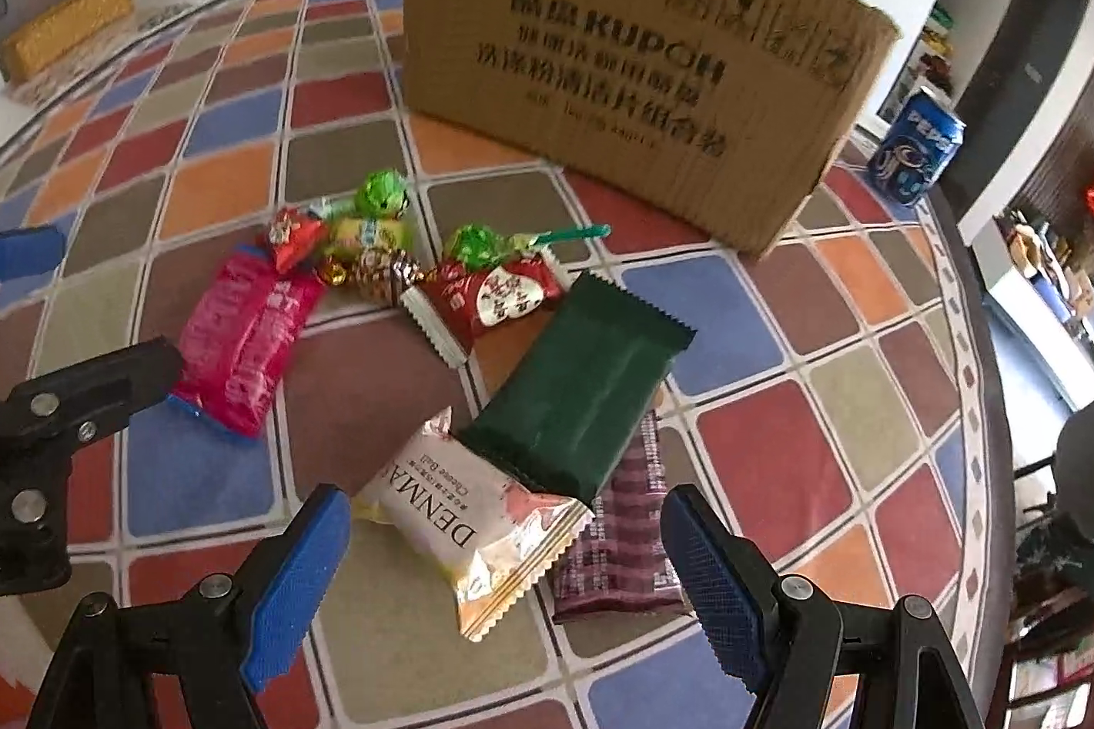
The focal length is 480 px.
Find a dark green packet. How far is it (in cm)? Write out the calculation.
Position in the image: (565, 416)
Edges: (527, 354), (638, 426)
Apparent size = √((638 − 527)² + (426 − 354)²) = 132 px
True size ≈ 4.5 cm
Distance = focal length × true size ÷ apparent size = 480 × 4.5 ÷ 132 = 16.4 cm
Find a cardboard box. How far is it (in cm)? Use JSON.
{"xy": [650, 51], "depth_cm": 16.5}
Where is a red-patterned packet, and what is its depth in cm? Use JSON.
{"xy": [616, 568], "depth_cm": 13.7}
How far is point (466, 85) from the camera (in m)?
0.227
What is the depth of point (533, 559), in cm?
12.3
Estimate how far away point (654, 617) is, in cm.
13.6
